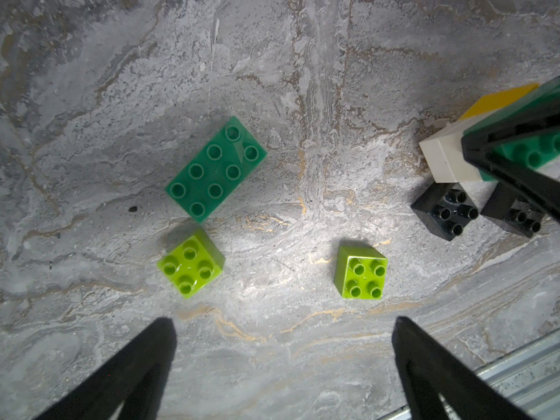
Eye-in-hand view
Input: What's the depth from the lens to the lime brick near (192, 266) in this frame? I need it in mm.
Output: 154 mm.
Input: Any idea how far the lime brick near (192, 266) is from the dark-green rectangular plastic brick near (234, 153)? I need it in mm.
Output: 74 mm.
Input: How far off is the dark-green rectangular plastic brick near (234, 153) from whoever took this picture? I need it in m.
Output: 0.147 m.
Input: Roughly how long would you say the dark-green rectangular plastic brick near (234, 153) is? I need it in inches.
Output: 2.4 in.
